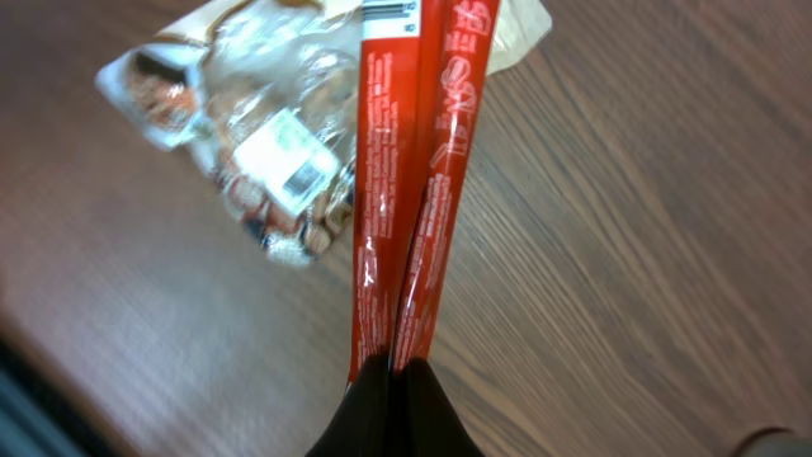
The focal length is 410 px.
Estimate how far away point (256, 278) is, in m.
0.26
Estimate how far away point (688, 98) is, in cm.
26.8
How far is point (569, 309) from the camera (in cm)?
26.7
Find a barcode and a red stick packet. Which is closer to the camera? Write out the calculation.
Barcode: at (308, 175), depth ≈ 23.4 cm
Red stick packet: at (472, 18), depth ≈ 7.9 cm
Depths: 7.9 < 23.4
Closer to the camera: red stick packet
